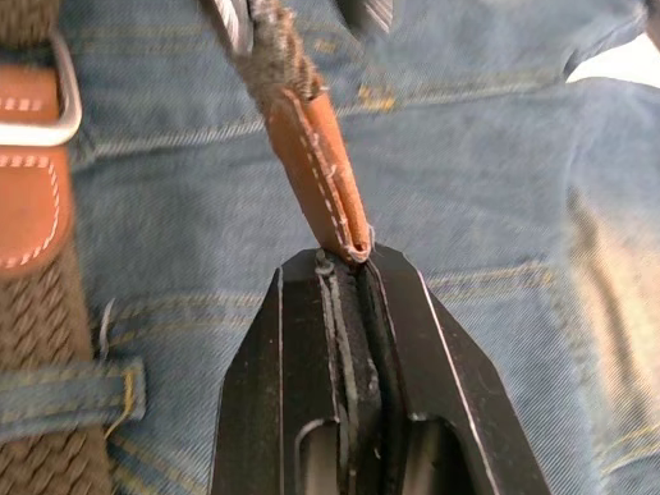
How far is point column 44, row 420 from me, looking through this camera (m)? ~0.116m
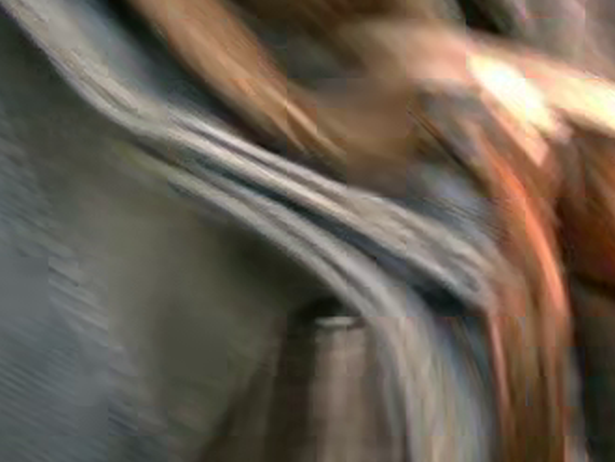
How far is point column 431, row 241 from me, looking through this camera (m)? ~0.080m
